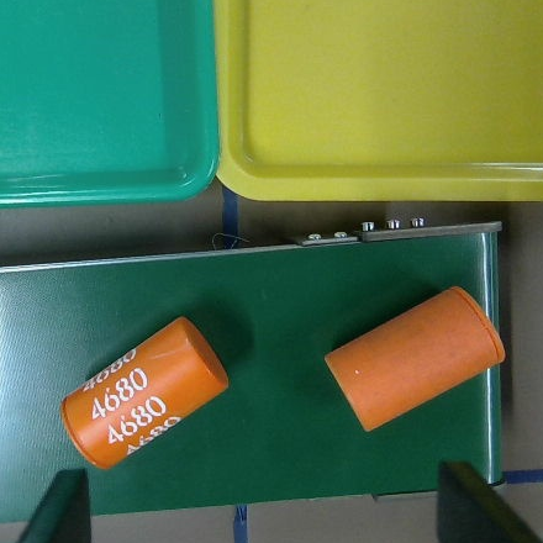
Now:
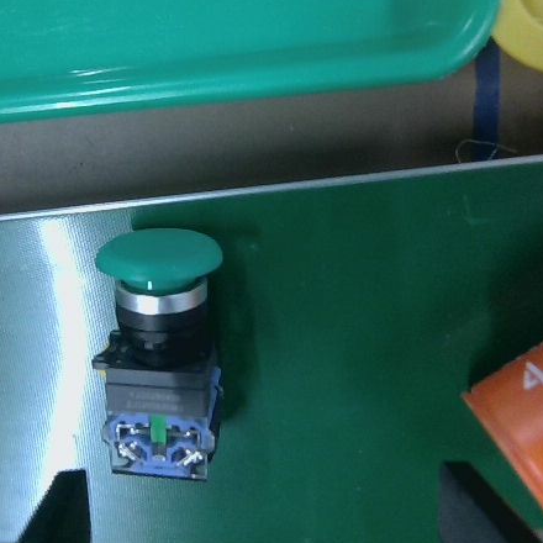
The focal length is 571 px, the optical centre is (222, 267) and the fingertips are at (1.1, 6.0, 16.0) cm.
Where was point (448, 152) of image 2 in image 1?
[207, 240]
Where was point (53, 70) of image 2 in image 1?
out of view
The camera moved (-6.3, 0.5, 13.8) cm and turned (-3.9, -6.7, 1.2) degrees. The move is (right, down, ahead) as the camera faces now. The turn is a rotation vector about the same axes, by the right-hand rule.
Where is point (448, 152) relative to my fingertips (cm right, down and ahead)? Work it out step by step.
Same point in image 1: (207, 240)
Lens distortion: small
Without the rotation = (207, 240) rotated by (3.9, 6.7, -1.2) degrees = (273, 200)
Parallax in x = 273 - 448 = -175 px
Pixels from centre = 273 - 222 = 51 px
Depth = (focal length * move right - pixels from centre * move ahead) / parallax = (571 * (-6.3) - 51 * 13.8) / (-175) = (-3597.3 - 703.8) / (-175) = -4301.1 / (-175) = 24.6 cm
Right of the camera = (x - centre x) * depth / focal length = (448 - 222) * 24.6 / 571 = 9.7 cm
Down from the camera = (y - centre y) * depth / focal length = (152 - 267) * 24.6 / 571 = -5.0 cm
From the fingertips = (right, down, depth) - fingertips = (9.7, -5.0, 24.6) - (1.1, 6.0, 16.0) = (8.6, -11.0, 8.6) cm
Would closing now pinch that exact spot? no
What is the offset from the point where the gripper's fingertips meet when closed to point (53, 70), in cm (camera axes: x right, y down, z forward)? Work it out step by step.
Same point in image 1: out of view, so can't triangulate
Estimated depth: about 25.2 cm
Right of the camera = (x - centre x) * depth / focal length = (53 - 222) * 25.2 / 571 = -7.5 cm
Down from the camera = (y - centre y) * depth / focal length = (70 - 267) * 25.2 / 571 = -8.7 cm
From the fingertips = (right, down, depth) - fingertips = (-7.5, -8.7, 25.2) - (1.1, 6.0, 16.0) = (-8.6, -14.7, 9.2) cm
Would closing now pinch that exact spot? no
